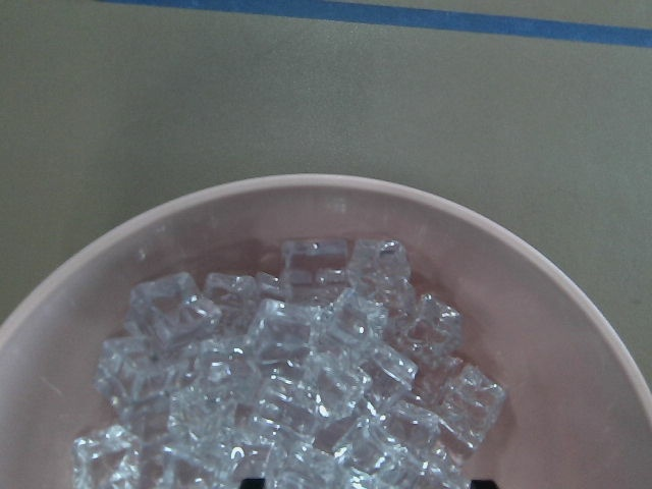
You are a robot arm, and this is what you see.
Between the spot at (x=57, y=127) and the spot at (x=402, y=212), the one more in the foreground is the spot at (x=402, y=212).
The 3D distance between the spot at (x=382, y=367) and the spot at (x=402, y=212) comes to 68 millimeters.
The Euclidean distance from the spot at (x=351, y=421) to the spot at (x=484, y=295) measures 67 millimeters.
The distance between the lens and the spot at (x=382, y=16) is 243 millimeters.
